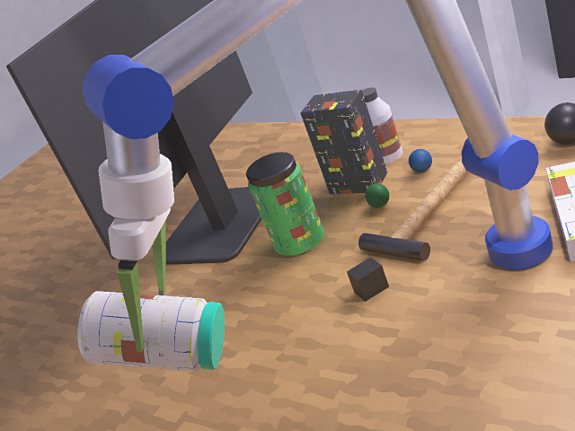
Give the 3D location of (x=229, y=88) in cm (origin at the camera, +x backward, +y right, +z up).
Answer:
(-149.3, -10.7, 23.5)

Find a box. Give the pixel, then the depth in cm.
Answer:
(344, 141), 132.3 cm

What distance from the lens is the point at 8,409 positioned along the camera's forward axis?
119.5 cm

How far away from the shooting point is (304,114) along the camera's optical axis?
4.341ft

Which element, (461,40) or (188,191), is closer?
(461,40)

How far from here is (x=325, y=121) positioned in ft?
4.31

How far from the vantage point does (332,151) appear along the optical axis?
134.5 centimetres

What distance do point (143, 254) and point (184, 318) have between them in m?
0.10

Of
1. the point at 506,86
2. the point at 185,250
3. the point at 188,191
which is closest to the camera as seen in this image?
the point at 185,250

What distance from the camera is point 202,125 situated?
4.623 ft

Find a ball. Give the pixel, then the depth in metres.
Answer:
(420, 160), 1.340 metres

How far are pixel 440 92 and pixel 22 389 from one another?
2.50 meters

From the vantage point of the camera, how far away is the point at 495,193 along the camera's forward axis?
40.75 inches

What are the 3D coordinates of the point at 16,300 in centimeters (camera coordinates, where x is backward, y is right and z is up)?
(-146.5, -49.2, -15.4)

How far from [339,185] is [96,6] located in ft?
1.61

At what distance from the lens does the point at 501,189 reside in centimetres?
102.6

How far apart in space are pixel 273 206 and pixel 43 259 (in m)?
0.57

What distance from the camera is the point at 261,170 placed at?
123.1cm

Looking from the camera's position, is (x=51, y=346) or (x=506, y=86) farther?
(x=506, y=86)
